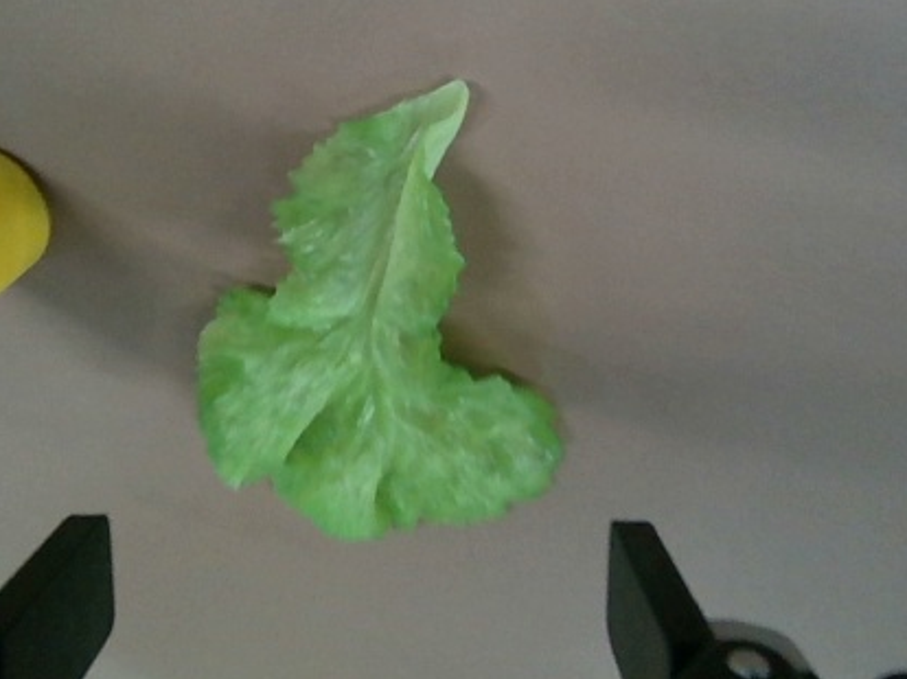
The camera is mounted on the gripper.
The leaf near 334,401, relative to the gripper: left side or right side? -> left
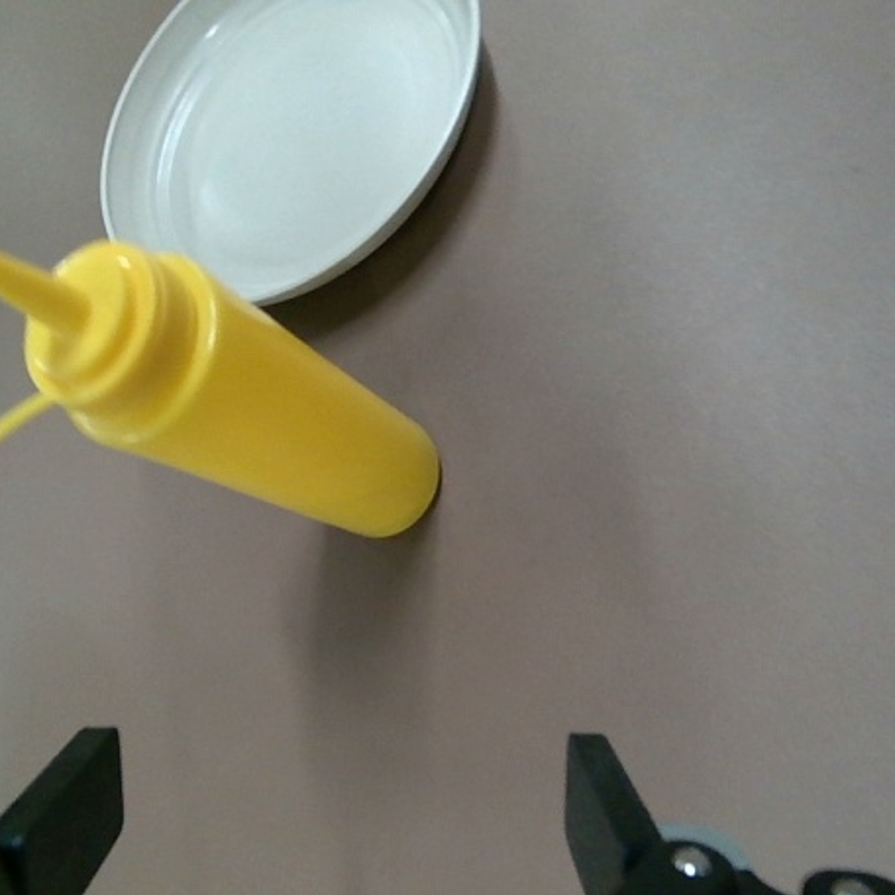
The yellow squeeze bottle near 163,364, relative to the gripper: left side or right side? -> left
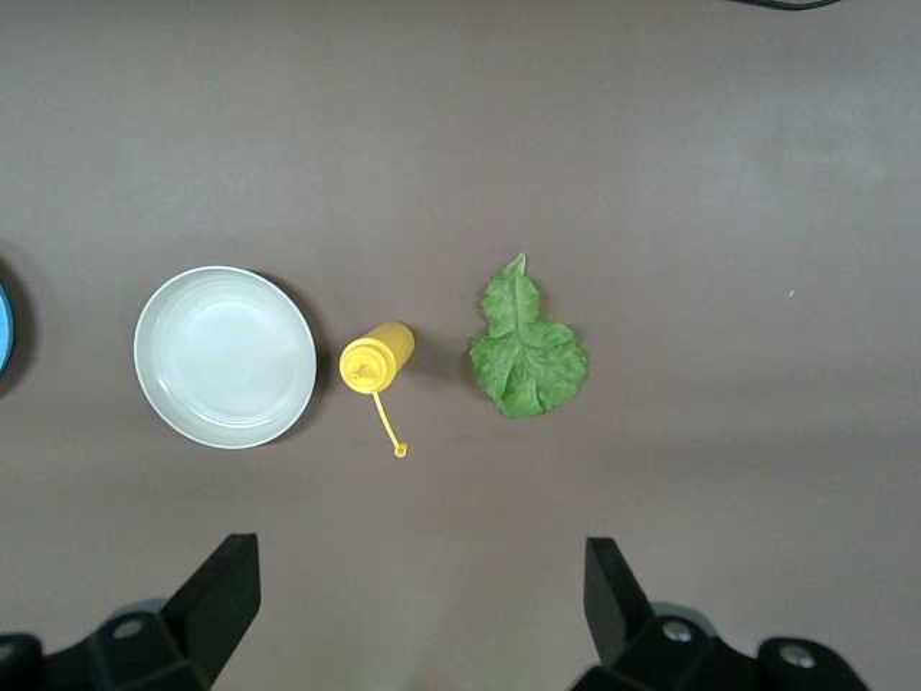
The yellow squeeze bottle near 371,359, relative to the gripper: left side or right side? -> left
